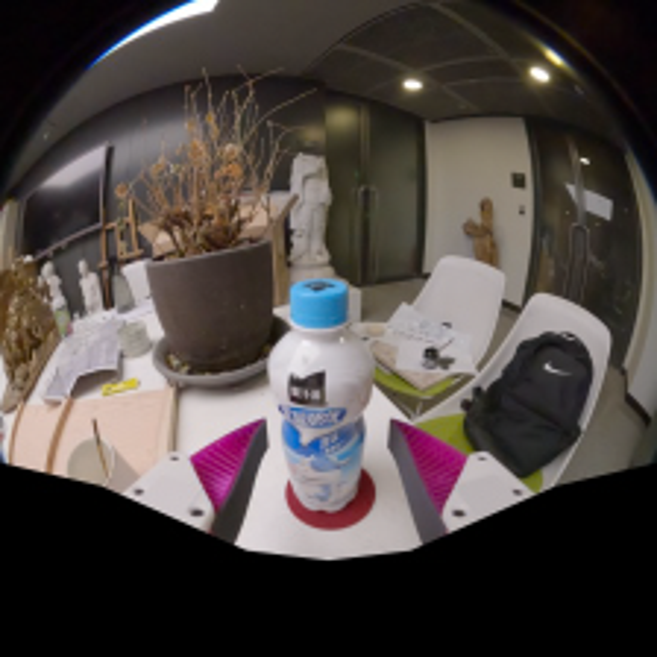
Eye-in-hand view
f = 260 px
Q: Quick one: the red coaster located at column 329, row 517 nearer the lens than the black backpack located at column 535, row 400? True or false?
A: True
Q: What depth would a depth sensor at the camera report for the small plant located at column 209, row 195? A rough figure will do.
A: 36 cm
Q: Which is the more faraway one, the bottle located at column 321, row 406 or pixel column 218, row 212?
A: Pixel column 218, row 212
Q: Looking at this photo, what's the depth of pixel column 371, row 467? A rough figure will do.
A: 25 cm
